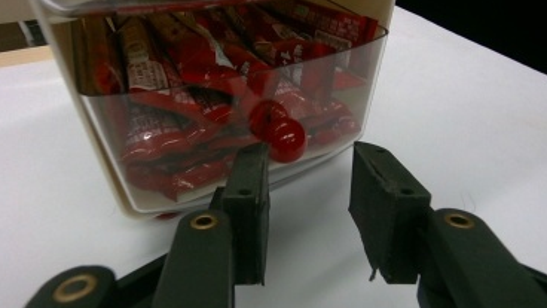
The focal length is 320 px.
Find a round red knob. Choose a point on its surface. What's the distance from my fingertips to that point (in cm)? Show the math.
Where the fingertips would meet: at (312, 167), depth ≈ 11.4 cm
Round red knob: at (286, 139), depth ≈ 10.1 cm
Ahead = object depth - fingertip depth = 10.1 - 11.4 = -1.3 cm
Right of the fingertips ≈ -0.9 cm
Down from the fingertips ≈ -1.0 cm
Distance = √(ahead² + right² + down²) = √((-1.3)² + (-0.9)² + (-1.0)²) = 1.9 cm
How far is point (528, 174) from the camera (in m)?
0.193
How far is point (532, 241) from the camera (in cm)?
15.8
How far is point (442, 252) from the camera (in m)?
0.061
